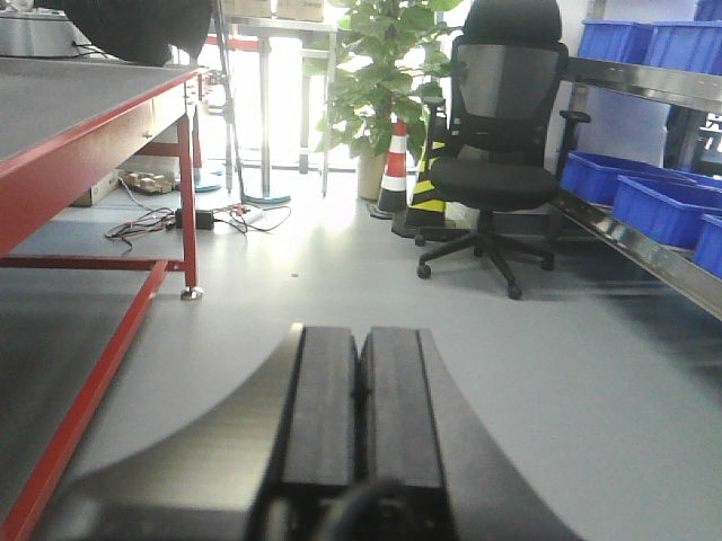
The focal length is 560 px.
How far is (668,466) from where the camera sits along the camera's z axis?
1370 millimetres

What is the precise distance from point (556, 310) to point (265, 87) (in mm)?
1835

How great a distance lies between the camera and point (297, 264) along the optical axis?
234.8cm

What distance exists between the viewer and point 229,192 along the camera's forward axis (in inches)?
126.60

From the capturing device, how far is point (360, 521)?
7.3 cm

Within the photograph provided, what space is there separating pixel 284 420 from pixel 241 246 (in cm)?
246.4

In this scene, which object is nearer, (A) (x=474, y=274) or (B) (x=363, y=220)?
(A) (x=474, y=274)

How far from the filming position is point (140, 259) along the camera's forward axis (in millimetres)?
1967

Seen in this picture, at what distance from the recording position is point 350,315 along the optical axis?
6.462 ft

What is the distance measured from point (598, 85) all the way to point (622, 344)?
3.267ft

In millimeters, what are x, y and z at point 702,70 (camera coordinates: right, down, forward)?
(1037, -510, 1658)

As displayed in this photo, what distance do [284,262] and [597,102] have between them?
166.5cm

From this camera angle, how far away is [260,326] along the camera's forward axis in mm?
1855

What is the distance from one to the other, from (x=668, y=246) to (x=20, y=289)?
2209 mm

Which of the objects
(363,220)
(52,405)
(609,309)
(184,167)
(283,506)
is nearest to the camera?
(283,506)

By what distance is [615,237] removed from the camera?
2019mm

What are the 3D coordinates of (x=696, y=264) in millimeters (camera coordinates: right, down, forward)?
(1032, 64, 1678)

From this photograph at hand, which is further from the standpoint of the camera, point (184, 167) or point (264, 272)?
point (264, 272)

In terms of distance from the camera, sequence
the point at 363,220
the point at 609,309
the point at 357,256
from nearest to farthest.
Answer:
the point at 609,309 → the point at 357,256 → the point at 363,220

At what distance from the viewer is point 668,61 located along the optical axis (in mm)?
1803

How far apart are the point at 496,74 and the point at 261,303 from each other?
1403mm

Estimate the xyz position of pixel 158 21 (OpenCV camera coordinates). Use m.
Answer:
(-0.671, -0.771, 1.952)

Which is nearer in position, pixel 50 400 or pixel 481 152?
pixel 50 400
